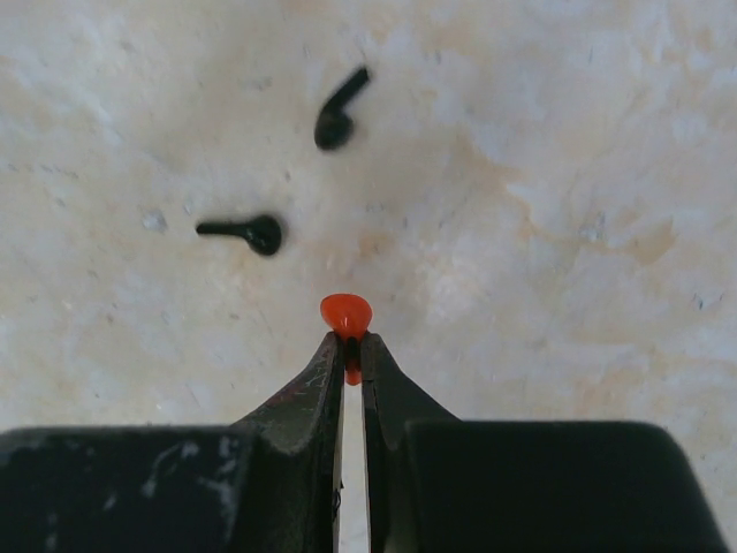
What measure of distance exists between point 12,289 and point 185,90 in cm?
10.7

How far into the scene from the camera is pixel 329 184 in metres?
0.171

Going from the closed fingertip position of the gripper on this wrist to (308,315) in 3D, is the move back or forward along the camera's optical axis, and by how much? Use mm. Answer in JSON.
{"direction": "forward", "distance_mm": 35}

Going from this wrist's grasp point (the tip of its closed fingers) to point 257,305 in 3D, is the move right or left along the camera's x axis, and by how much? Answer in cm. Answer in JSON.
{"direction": "left", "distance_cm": 4.1}

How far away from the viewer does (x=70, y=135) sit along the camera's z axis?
164 mm

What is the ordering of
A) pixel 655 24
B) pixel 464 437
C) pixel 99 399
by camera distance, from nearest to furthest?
pixel 464 437 → pixel 655 24 → pixel 99 399

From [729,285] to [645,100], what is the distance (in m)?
0.086

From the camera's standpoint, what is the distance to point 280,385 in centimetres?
19.2

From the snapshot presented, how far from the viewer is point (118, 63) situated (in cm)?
15.9

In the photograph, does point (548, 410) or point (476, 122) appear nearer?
point (476, 122)

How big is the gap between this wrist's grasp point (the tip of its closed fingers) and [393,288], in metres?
0.040

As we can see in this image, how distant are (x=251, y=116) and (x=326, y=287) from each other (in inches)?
2.75

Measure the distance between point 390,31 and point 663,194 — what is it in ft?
0.400

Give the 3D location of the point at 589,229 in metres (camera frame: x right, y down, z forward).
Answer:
(0.088, -0.020, 0.178)

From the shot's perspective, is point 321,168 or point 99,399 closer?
point 321,168

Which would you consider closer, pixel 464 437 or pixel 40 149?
pixel 464 437

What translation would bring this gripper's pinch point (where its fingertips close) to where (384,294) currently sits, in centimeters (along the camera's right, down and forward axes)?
(1.0, -1.4, 3.4)

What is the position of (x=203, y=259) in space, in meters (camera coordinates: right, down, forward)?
(-0.065, -0.008, 0.177)

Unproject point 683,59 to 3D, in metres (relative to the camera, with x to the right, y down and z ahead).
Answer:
(0.115, -0.081, 0.163)

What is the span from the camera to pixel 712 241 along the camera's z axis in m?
0.181

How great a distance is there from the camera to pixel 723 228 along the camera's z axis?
0.180m

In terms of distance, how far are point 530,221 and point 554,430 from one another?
0.510 ft

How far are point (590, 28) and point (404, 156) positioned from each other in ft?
0.261

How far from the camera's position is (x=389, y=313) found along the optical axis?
0.185 meters

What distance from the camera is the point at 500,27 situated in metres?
0.159

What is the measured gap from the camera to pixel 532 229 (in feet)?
0.583

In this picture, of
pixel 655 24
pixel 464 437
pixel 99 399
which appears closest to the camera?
pixel 464 437
